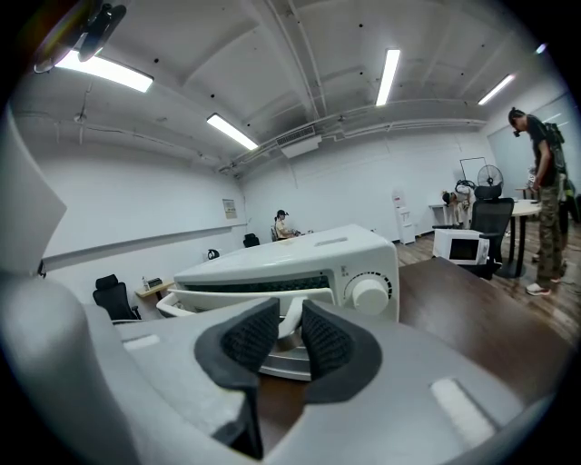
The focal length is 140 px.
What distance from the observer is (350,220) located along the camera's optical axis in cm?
329.5

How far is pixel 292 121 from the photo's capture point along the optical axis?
278.3 cm

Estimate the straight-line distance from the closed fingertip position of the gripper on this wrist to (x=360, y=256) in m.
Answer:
0.086

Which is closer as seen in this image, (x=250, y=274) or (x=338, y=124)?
(x=250, y=274)

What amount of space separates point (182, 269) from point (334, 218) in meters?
3.561

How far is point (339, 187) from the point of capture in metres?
3.288

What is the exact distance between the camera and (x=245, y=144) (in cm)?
237.6

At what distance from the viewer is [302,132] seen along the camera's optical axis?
2634mm

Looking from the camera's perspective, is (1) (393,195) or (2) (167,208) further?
(1) (393,195)

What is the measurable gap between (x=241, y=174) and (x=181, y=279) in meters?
4.605

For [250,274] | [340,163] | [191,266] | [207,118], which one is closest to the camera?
[250,274]

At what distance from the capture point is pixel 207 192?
2945mm

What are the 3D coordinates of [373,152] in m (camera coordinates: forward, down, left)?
(2.885, -2.037, -2.073)

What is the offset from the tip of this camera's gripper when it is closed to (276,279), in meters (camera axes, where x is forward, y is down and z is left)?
(0.060, 0.006, 0.012)

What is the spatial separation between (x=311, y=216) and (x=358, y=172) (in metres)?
1.658

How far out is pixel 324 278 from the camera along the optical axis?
158 millimetres

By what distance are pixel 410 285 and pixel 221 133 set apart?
3.612 metres

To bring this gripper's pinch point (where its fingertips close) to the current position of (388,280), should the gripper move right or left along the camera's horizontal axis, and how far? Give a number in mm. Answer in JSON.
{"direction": "right", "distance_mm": 108}

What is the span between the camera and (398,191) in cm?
280.2

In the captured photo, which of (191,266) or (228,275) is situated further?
(191,266)

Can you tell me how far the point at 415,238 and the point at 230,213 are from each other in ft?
16.309

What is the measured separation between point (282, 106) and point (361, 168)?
2.325 metres

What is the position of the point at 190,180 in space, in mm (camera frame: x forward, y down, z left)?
(2523, -1155, 2241)

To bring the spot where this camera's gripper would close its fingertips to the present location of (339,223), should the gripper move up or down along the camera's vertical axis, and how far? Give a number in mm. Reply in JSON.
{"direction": "up", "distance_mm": 273}

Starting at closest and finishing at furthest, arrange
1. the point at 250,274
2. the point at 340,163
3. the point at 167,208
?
1. the point at 250,274
2. the point at 167,208
3. the point at 340,163

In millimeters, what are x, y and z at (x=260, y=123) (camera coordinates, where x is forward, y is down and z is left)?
(2576, -2468, 691)

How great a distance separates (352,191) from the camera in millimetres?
3193
